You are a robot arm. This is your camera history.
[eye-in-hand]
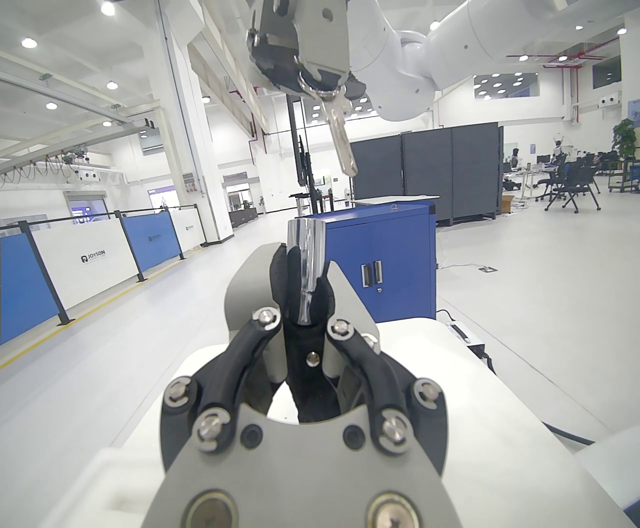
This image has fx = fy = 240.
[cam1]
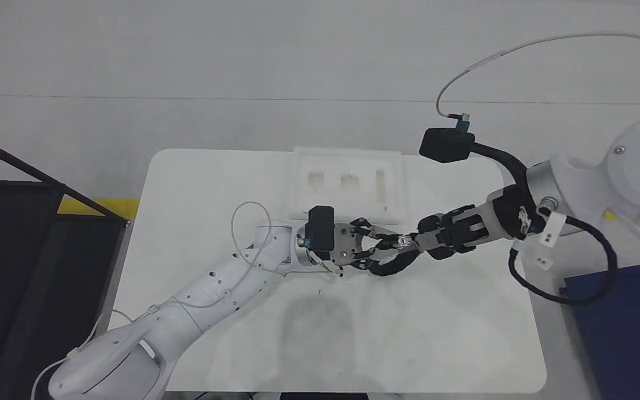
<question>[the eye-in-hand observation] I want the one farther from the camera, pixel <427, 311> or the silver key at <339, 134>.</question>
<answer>pixel <427, 311></answer>
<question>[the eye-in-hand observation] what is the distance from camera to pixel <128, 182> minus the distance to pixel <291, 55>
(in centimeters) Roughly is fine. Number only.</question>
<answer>571</answer>
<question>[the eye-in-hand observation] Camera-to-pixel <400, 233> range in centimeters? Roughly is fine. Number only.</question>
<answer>107</answer>
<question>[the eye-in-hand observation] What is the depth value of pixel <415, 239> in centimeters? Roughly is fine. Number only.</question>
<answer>108</answer>
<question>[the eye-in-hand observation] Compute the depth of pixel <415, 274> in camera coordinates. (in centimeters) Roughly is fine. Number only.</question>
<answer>113</answer>
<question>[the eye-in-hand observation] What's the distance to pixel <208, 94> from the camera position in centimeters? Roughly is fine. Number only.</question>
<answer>545</answer>
